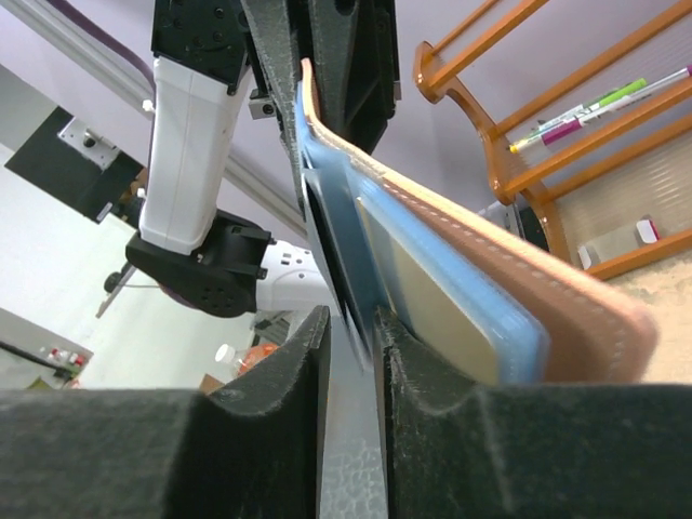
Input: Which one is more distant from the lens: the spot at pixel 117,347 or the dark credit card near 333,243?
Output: Given the spot at pixel 117,347 and the dark credit card near 333,243, the farther one from the lens is the spot at pixel 117,347.
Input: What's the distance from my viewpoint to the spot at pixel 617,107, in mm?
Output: Measured from the camera, the spot at pixel 617,107 is 407mm away.
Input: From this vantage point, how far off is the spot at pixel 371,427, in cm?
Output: The spot at pixel 371,427 is at a depth of 63.4cm.
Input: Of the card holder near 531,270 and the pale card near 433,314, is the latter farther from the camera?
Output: Yes.
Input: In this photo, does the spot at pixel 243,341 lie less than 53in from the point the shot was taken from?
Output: No.
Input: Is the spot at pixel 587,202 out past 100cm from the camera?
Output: No.
